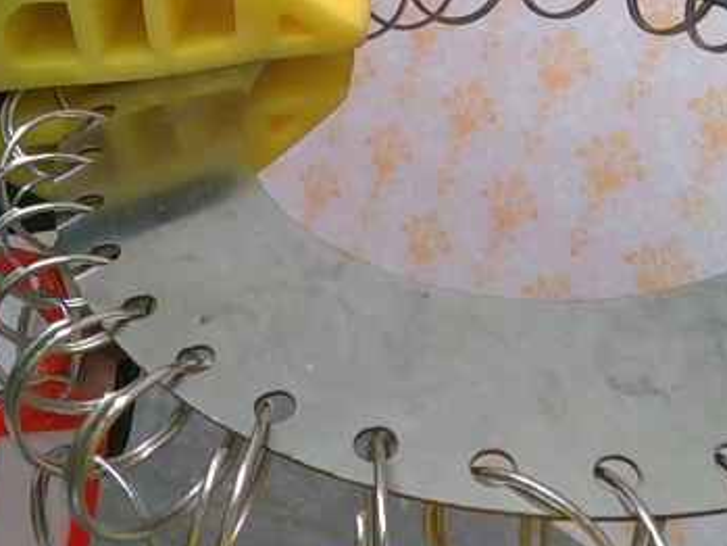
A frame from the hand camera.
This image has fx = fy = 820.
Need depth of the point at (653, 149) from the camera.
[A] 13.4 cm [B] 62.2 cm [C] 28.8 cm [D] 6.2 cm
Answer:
[B] 62.2 cm
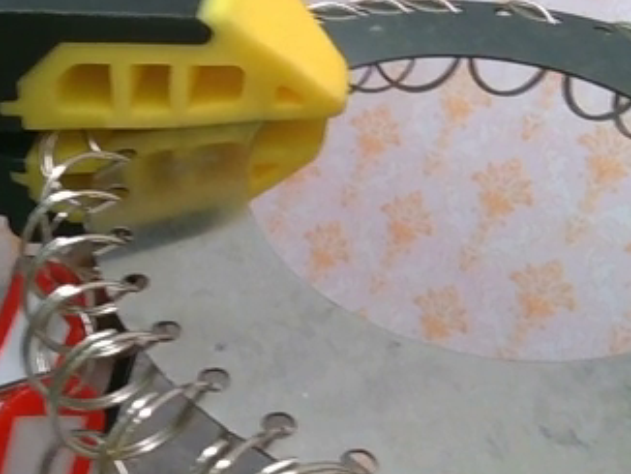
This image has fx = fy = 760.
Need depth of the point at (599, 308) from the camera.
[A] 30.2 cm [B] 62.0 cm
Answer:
[B] 62.0 cm
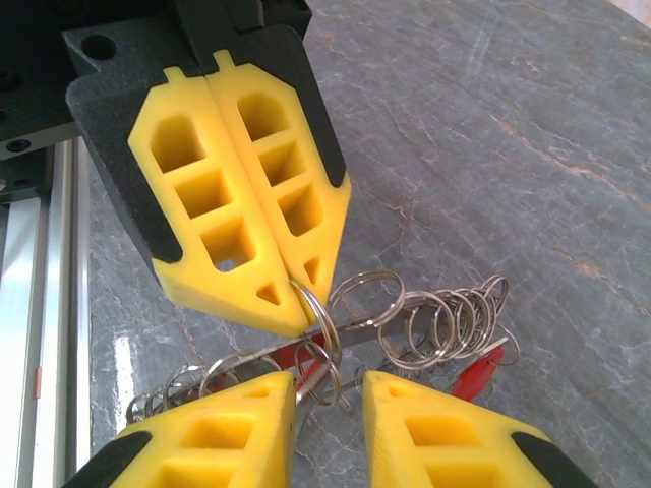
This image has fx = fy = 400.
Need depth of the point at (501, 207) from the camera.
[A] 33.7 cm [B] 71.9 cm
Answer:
[A] 33.7 cm
